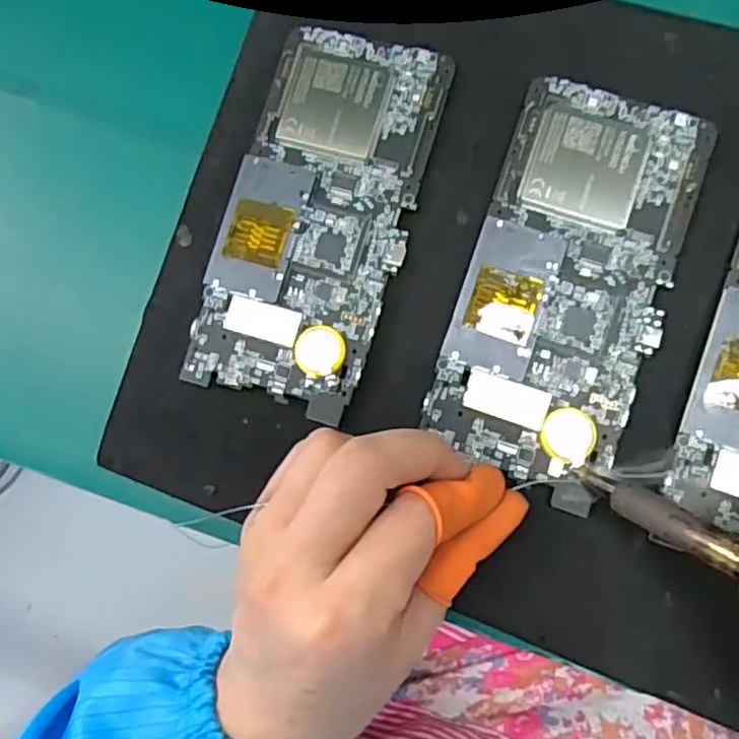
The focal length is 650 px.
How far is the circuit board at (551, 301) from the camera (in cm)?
24.4
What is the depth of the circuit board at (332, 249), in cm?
26.1
